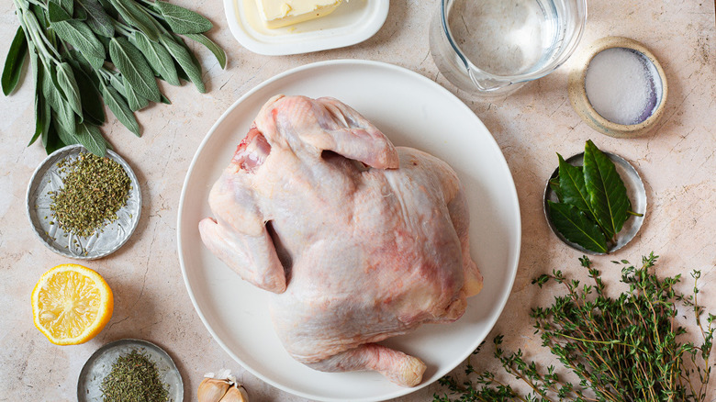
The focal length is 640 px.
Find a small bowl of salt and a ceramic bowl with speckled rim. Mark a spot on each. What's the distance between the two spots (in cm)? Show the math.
Small bowl of salt: pixel (619, 88), depth ≈ 51.3 cm
Ceramic bowl with speckled rim: pixel (589, 108), depth ≈ 50.9 cm
Gap in the image plane ≈ 3.0 cm
Depth gap = 51.3 - 50.9 = 0.4 cm
Total distance = √(gap in the image plane² + depth gap²) = √(3.0² + 0.4²) = 3.0 cm
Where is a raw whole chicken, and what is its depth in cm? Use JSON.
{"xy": [342, 236], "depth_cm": 42.6}
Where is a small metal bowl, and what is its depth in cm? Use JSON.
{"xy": [69, 240], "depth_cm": 52.8}
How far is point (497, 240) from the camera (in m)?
0.51
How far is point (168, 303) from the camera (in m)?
0.54
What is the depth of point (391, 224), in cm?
42.6
